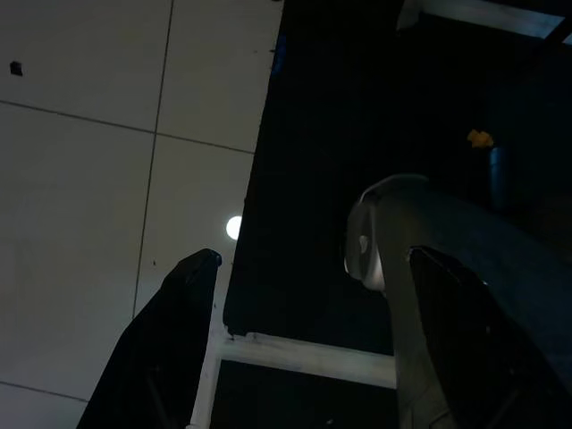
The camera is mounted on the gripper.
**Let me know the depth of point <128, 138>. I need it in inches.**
Estimated at 25.9 in.

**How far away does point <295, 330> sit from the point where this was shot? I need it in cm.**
That's 66.1 cm.

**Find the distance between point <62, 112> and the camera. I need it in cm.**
Point <62, 112> sits about 66.7 cm away.

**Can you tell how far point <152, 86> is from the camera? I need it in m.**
The camera is 0.636 m from point <152, 86>.

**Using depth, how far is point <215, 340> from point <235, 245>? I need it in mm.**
approx 192 mm

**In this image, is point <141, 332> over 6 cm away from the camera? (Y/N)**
Y

